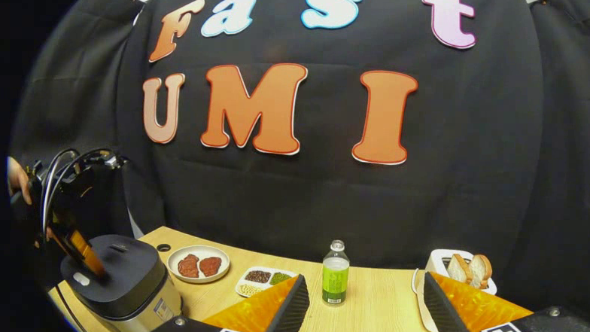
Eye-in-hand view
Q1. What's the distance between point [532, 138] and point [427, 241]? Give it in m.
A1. 0.552 m.

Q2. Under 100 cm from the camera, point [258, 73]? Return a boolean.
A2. True

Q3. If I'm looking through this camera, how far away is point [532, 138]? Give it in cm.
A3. 50.0 cm.

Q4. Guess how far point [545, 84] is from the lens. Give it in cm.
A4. 44.6 cm.

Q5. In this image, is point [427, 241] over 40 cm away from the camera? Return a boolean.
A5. True

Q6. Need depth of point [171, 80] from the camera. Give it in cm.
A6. 79.9 cm.

